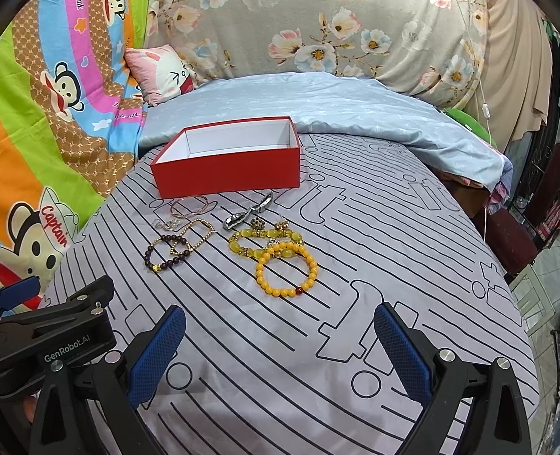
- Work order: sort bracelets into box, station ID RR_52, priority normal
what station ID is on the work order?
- RR_52
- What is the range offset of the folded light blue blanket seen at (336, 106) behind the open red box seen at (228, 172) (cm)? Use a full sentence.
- From the viewpoint, the folded light blue blanket seen at (336, 106) is farther than the open red box seen at (228, 172) by approximately 31.7 centimeters.
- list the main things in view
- red and white box, beaded bracelets, silver metallic item, patterned table surface, light blue cloth, pillow, floral fabric, penguin-print cloth, black gripper
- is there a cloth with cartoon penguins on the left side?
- Yes, there is.
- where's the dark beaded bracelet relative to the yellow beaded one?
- The dark beaded bracelet is to the left of the yellow one.
